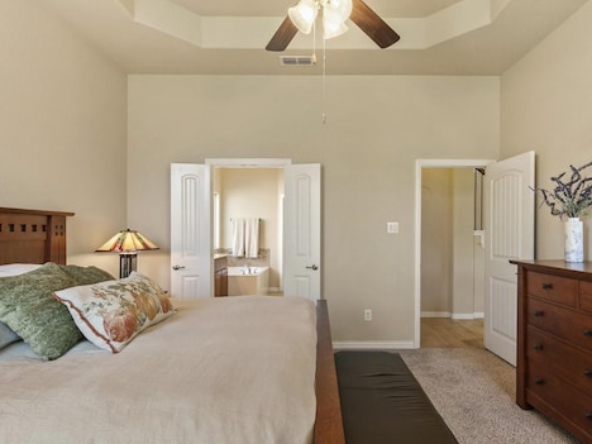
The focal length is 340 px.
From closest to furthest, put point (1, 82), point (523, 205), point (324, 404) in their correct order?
point (324, 404)
point (1, 82)
point (523, 205)

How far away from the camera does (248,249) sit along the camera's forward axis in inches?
268

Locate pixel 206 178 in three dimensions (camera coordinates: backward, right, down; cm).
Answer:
(-366, -91, -44)

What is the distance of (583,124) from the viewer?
240 cm

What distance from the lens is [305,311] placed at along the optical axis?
6.43 feet

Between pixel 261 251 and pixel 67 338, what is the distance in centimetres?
551

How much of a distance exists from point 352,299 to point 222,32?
2.87 metres

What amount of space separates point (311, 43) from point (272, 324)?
2.62 m

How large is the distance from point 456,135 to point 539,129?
81 cm

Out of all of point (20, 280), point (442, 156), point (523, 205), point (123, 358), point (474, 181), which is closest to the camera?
point (123, 358)

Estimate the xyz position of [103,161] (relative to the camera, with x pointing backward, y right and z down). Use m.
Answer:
(-3.39, -1.80, -0.57)

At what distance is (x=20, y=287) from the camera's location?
147cm

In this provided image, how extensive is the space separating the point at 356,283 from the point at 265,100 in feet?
7.20

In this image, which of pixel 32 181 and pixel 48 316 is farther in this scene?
pixel 32 181

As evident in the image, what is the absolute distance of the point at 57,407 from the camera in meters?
0.98

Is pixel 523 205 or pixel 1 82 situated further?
pixel 523 205

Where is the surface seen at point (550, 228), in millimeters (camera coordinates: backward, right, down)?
(-2742, 2172, 54)

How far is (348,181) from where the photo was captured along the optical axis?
3.66 meters

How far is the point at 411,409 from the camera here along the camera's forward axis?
1.33m

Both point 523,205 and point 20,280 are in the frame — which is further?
point 523,205

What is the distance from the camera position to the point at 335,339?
11.9ft

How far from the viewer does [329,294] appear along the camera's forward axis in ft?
11.9

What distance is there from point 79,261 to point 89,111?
1.31 metres
